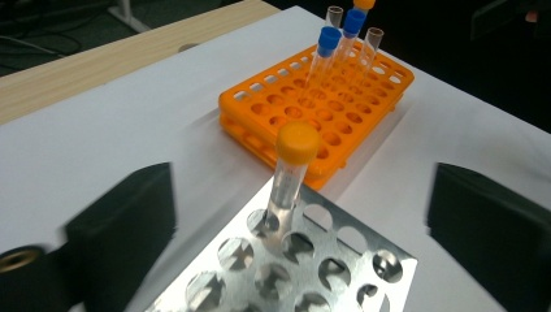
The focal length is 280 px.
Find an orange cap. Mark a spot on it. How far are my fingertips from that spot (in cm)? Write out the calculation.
Where the fingertips would meet: at (299, 174), depth ≈ 11.4 cm
Orange cap: at (296, 143), depth ≈ 13.2 cm
Ahead = object depth - fingertip depth = 13.2 - 11.4 = 1.8 cm
Right of the fingertips ≈ 0.0 cm
Down from the fingertips ≈ -1.3 cm
Straight-line distance = √(ahead² + right² + down²) = √(1.8² + 0.0² + (-1.3)²) = 2.2 cm
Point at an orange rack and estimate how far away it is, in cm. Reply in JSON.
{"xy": [260, 104], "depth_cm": 26.6}
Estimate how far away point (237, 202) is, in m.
0.250
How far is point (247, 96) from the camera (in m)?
0.272
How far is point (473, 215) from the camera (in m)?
0.074
